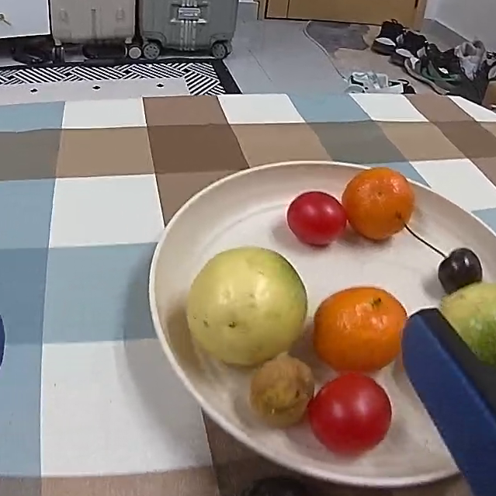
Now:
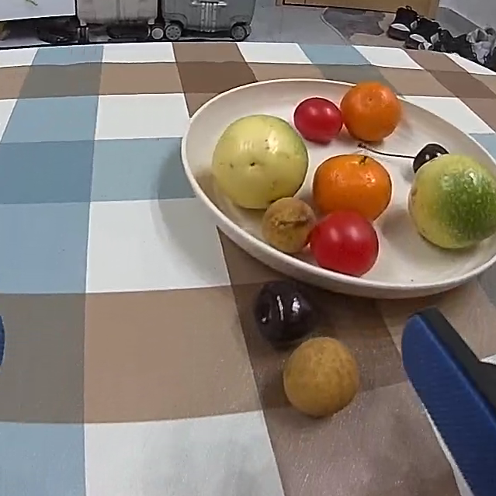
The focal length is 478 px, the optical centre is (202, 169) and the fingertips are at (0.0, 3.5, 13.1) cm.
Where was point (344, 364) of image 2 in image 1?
out of view
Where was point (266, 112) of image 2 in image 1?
[253, 224]
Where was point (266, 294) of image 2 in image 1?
out of view
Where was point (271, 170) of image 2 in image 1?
[256, 333]
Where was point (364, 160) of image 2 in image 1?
[378, 300]
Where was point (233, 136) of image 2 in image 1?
[210, 283]
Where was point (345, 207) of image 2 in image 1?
[351, 365]
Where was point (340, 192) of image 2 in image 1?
[346, 346]
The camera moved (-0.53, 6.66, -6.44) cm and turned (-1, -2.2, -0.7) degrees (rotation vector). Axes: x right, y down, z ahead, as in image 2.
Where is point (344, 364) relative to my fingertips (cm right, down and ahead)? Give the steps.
Match in image 1: out of view, so can't triangulate
Estimated depth ≈ 17.8 cm
Right of the camera ≈ 5.8 cm
Down from the camera ≈ 8.0 cm
From the fingertips = (right, down, depth) − fingertips = (5.8, 8.0, 17.8) − (0.0, 3.5, 13.1) = (5.8, 4.5, 4.7) cm
Would the fingertips close on that exact spot? no
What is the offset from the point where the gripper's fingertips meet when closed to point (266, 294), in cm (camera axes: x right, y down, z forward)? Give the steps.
Match in image 1: out of view, so can't triangulate
Estimated depth ≈ 21.8 cm
Right of the camera ≈ 3.0 cm
Down from the camera ≈ 5.9 cm
From the fingertips = (right, down, depth) − fingertips = (3.0, 5.9, 21.8) − (0.0, 3.5, 13.1) = (3.0, 2.4, 8.7) cm
Would the fingertips close on that exact spot? no
